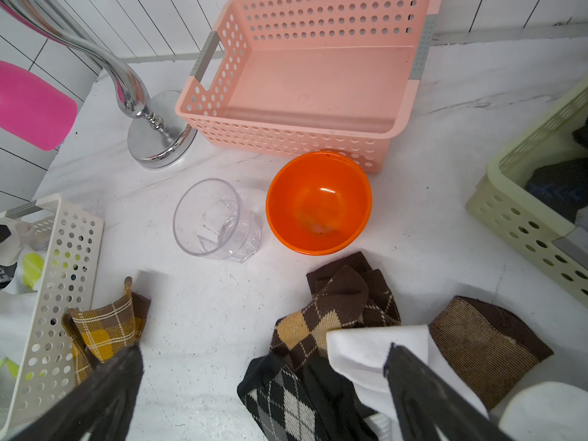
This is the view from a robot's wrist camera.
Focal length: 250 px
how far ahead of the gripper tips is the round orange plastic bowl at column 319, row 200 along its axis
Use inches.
9

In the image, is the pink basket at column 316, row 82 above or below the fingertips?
above

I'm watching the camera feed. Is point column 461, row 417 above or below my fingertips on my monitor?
below

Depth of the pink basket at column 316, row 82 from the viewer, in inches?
15

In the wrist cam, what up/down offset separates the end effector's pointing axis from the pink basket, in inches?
up 4

